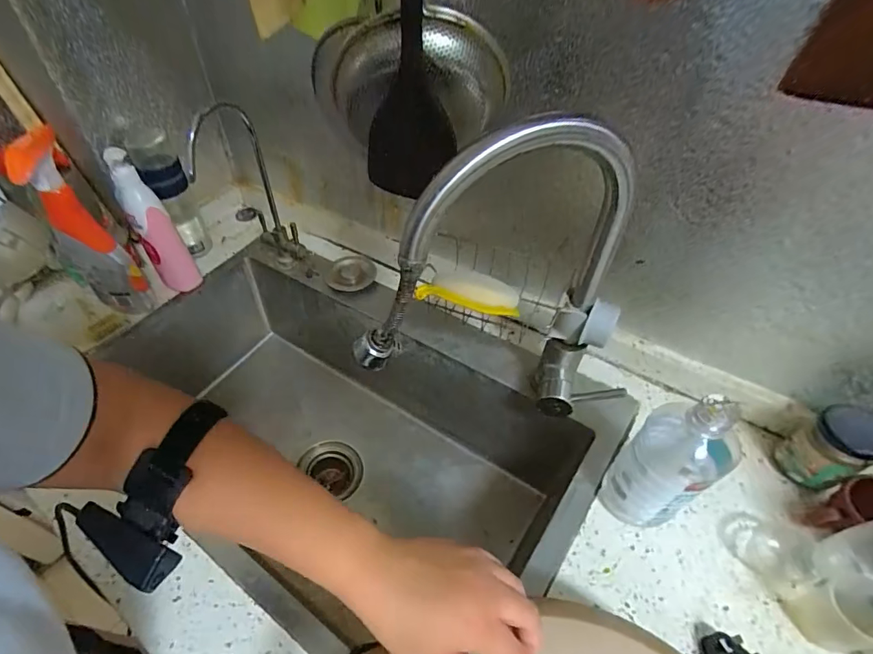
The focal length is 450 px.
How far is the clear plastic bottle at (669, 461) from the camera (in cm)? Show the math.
Endpoints: (604, 508), (737, 405)
Actual size ≈ 15.6 cm
Apparent size = sqrt((737 - 604)^2 + (508 - 405)^2) = 168 px
Distance from the camera = focal length * actual size / apparent size = 450 * 15.6 / 168 = 41.8 cm
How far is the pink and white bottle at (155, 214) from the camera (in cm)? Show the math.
Endpoints: (108, 147), (189, 291)
Actual size ≈ 25.2 cm
Apparent size = sqrt((189 - 108)^2 + (291 - 147)^2) = 165 px
Distance from the camera = focal length * actual size / apparent size = 450 * 25.2 / 165 = 68.7 cm
